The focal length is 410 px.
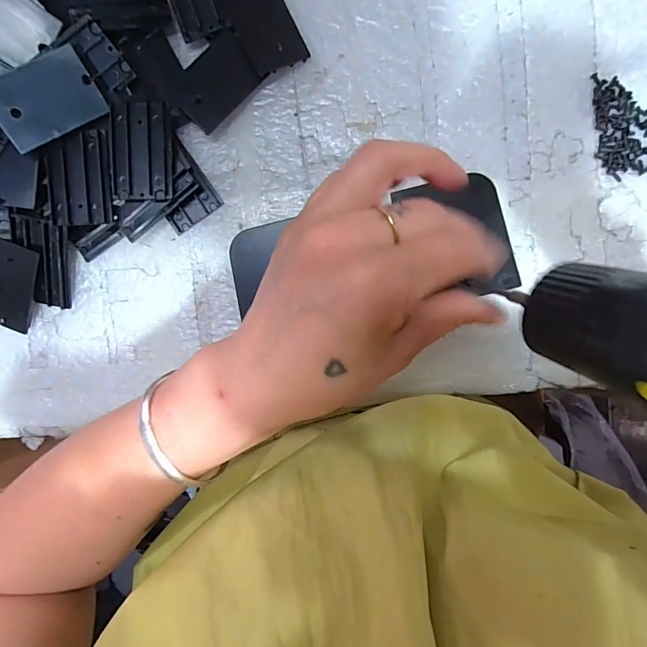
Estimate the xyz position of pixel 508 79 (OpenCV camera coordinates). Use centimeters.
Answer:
(11.4, -15.1, 25.6)

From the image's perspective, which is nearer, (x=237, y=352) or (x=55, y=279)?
(x=237, y=352)

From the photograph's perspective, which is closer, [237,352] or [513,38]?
[237,352]

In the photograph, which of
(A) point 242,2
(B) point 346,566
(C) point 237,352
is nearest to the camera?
(B) point 346,566

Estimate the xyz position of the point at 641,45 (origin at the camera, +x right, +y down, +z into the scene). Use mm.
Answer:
(191, -168, 253)

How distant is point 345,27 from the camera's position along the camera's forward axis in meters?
0.250

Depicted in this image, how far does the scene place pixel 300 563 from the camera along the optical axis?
148 millimetres

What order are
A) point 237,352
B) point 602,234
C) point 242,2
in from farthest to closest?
point 602,234
point 242,2
point 237,352

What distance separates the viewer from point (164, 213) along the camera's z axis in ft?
0.822

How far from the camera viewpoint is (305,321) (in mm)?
150

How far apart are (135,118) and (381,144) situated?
0.531 feet

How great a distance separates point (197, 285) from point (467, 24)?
0.233 metres

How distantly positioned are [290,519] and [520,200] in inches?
9.00

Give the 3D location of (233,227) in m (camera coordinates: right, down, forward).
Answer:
(-0.058, -0.061, 0.262)

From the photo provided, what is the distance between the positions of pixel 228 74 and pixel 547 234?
0.222m

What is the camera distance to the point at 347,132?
0.258m

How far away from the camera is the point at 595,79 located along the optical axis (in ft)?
0.836

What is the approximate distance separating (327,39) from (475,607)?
292mm

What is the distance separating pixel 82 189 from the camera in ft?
0.771

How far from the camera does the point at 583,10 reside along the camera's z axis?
0.822ft

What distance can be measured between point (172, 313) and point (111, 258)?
0.173 ft

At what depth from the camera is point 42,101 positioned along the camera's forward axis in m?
0.220
